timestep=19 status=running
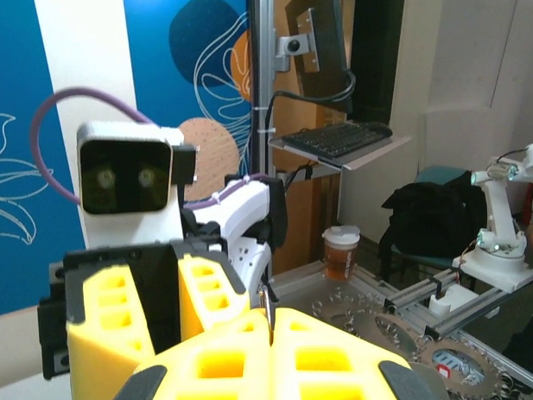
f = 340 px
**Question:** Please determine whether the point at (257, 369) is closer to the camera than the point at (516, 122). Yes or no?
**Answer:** Yes.

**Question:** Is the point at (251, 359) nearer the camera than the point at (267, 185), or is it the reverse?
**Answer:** The point at (251, 359).

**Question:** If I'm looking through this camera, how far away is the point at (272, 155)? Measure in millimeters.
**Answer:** Roughly 761 millimetres.

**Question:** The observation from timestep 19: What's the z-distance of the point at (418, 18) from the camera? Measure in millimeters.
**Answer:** Roughly 2096 millimetres.

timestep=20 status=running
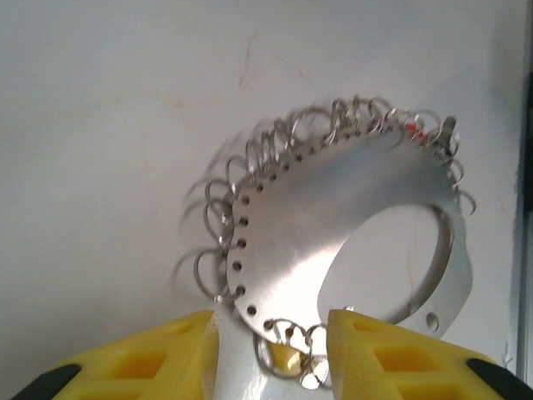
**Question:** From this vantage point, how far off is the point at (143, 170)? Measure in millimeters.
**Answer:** Roughly 140 millimetres.

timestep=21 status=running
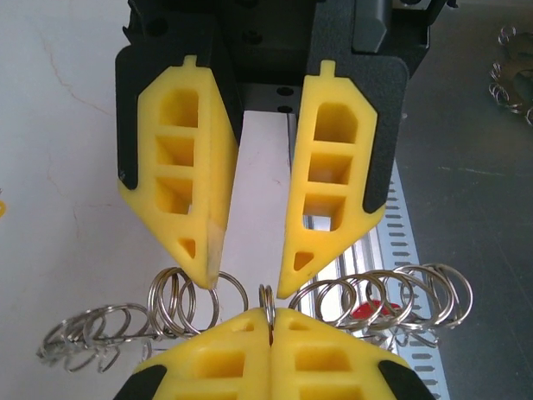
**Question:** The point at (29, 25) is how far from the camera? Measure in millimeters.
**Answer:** Roughly 473 millimetres.

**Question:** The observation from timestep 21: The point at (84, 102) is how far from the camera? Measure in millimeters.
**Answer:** Roughly 417 millimetres.

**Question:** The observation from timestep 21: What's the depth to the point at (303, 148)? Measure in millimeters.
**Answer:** Roughly 87 millimetres.

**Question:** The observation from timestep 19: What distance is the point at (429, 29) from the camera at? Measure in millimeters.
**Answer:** Roughly 2045 millimetres.

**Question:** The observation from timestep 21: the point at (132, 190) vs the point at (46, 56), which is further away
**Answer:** The point at (46, 56).

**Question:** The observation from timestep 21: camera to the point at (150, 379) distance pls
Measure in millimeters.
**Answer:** Roughly 61 millimetres.

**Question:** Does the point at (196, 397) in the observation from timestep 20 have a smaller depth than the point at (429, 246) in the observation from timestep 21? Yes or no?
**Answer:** Yes.

